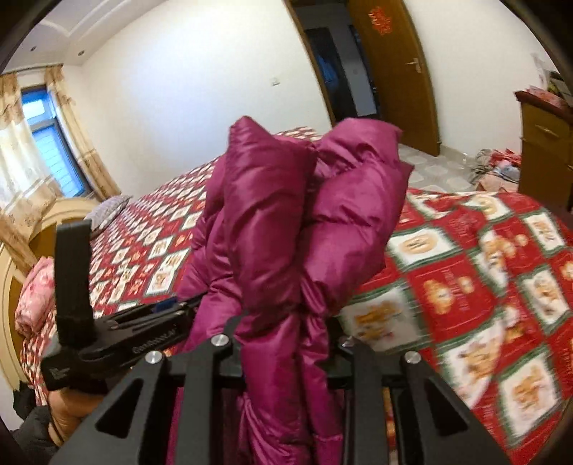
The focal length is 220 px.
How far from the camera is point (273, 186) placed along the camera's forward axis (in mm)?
89

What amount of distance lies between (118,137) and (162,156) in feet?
2.167

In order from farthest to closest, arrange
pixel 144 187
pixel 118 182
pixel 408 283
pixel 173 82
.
pixel 144 187, pixel 118 182, pixel 173 82, pixel 408 283

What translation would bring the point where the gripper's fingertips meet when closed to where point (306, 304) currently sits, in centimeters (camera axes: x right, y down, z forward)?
(1.0, -1.1, -3.8)

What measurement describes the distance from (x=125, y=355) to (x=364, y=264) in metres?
0.141

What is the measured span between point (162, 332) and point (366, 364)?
12.0 centimetres

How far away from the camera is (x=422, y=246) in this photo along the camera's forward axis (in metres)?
0.251

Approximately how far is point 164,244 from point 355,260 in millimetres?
613

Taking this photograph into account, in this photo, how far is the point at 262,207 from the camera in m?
0.087

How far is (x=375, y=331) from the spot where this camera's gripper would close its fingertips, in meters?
0.134

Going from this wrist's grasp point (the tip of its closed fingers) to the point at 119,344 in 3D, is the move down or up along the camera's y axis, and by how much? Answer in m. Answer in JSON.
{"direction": "down", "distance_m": 0.022}

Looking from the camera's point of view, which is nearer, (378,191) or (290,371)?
(290,371)

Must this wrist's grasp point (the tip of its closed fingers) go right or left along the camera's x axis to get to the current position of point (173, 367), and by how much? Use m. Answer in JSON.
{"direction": "left", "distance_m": 0.043}

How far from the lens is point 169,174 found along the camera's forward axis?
2211 millimetres

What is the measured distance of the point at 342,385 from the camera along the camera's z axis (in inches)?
2.86

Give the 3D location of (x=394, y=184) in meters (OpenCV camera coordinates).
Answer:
(0.058, -0.030, 0.098)

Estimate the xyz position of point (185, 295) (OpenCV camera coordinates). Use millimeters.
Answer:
(-94, 52, 202)

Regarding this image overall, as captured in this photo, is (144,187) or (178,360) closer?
(178,360)

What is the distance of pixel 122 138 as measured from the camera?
5.983ft

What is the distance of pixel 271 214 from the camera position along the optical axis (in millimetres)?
88

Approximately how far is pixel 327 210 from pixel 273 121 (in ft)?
7.791

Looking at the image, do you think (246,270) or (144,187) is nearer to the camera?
(246,270)

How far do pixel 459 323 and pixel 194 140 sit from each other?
2510mm

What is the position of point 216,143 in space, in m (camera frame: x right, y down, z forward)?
(-0.683, -1.084, 2.129)

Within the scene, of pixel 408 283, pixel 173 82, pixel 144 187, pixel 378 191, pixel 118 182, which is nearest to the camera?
pixel 378 191

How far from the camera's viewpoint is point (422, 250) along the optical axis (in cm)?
24.3

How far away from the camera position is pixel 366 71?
2.967 m
